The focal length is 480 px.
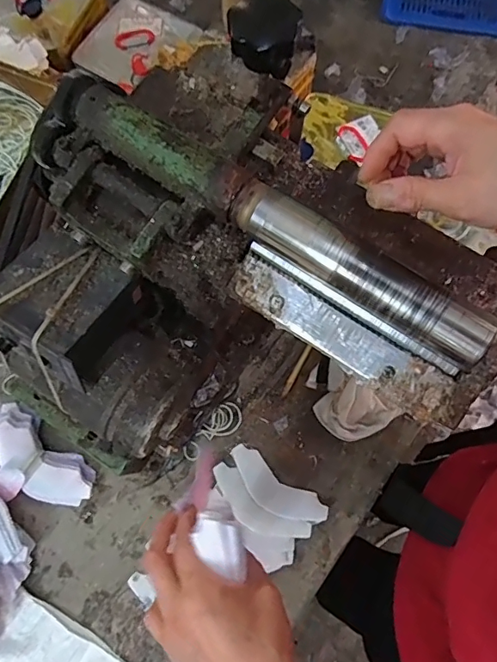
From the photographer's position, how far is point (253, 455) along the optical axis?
518 millimetres

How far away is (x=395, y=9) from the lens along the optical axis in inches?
59.93

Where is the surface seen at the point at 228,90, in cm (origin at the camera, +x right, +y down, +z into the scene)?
(-1.6, -19.1, 38.0)

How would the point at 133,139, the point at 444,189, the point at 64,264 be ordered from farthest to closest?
the point at 64,264
the point at 133,139
the point at 444,189

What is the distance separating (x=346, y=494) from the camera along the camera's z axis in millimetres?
503

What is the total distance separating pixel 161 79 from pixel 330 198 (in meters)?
0.169

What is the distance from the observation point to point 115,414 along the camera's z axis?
378 mm

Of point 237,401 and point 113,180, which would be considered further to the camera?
point 237,401

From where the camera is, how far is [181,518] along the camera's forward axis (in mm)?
353

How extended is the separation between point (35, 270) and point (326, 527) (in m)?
0.374

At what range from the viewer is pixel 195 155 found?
12.33 inches

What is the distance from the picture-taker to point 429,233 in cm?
34.2

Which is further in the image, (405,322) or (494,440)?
(494,440)

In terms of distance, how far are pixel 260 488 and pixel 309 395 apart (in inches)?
4.43

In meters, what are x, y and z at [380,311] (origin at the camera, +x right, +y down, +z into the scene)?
(0.083, -0.012, 0.299)

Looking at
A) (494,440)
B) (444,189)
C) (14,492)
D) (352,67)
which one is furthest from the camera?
(352,67)

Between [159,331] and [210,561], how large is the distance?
23.3 centimetres

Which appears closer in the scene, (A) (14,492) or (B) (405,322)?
(B) (405,322)

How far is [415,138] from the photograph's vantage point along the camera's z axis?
27.2cm

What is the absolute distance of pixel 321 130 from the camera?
1019mm

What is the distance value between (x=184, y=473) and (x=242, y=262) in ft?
0.880

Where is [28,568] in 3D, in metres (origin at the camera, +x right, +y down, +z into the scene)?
(-0.226, 0.245, 0.492)
